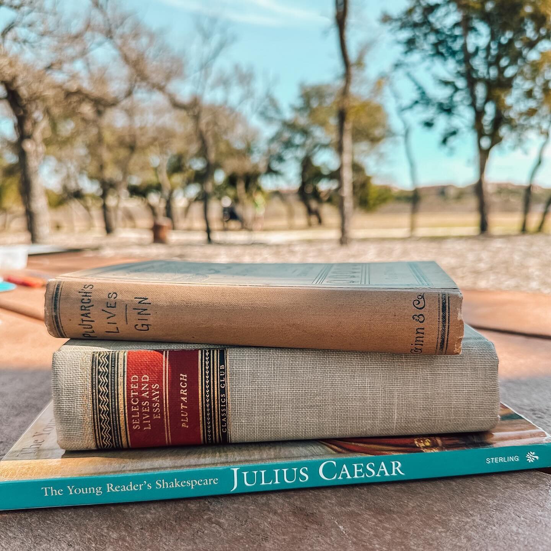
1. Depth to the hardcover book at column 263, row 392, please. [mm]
341 millimetres
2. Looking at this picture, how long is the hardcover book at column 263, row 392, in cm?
20.2 centimetres
